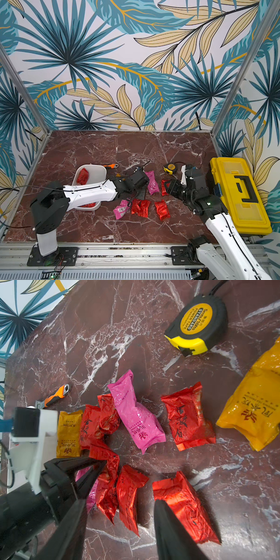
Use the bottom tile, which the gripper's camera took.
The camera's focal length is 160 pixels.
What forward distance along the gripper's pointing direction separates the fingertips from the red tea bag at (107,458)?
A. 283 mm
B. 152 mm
B.
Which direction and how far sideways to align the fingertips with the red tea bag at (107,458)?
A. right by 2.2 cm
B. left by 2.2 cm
B.
